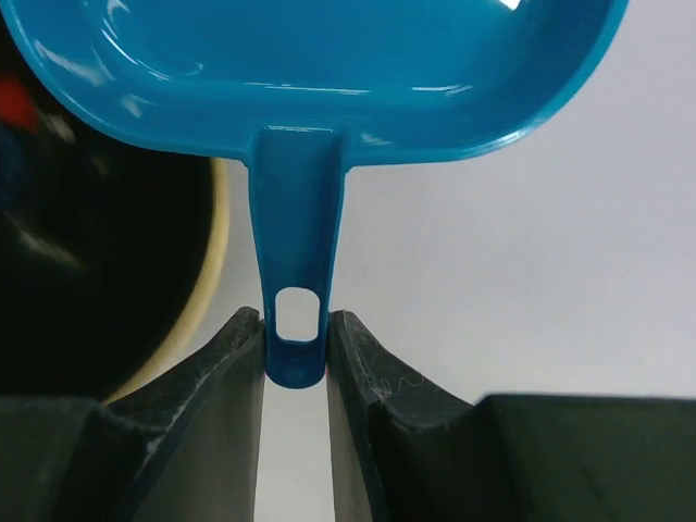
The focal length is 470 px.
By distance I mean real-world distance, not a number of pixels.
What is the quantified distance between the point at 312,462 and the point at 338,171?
0.238 metres

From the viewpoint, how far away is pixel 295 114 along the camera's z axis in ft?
0.346

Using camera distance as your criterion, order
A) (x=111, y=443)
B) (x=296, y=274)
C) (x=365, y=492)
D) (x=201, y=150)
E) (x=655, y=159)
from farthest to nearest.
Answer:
(x=655, y=159) → (x=296, y=274) → (x=201, y=150) → (x=365, y=492) → (x=111, y=443)

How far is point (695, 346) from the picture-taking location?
0.276m

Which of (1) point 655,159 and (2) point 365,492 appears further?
(1) point 655,159

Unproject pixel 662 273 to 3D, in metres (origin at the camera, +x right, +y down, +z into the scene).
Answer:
(0.175, 0.007, 0.278)

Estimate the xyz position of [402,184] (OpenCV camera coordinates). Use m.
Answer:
(0.031, -0.044, 0.275)

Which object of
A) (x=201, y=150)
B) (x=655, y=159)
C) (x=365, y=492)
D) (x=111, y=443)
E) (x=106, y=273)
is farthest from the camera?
(x=106, y=273)

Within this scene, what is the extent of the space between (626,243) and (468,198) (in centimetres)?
9.2

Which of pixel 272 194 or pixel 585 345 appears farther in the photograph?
pixel 585 345

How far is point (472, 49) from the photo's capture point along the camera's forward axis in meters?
0.108

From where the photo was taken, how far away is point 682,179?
0.884ft

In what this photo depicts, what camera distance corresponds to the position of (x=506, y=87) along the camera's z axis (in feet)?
0.357

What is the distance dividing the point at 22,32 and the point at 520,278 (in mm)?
263

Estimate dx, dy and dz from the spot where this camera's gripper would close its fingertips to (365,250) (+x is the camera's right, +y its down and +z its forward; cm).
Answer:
(2.7, -2.4, 13.2)

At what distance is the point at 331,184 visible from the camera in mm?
106

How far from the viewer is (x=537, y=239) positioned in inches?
11.04

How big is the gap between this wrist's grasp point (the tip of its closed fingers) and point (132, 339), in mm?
164

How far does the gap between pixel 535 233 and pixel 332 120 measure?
20.7 cm

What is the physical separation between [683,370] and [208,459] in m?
0.298

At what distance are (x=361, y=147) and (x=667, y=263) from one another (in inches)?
9.86

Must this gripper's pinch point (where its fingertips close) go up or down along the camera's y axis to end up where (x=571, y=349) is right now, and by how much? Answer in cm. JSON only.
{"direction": "down", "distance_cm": 3.4}

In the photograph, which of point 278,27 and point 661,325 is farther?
point 661,325

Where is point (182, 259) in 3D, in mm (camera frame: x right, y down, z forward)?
(-98, -1, 270)

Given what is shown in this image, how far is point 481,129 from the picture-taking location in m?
0.102

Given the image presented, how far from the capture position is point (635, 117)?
26.6 cm

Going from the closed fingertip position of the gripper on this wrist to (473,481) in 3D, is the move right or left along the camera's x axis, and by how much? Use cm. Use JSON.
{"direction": "right", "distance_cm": 2.7}
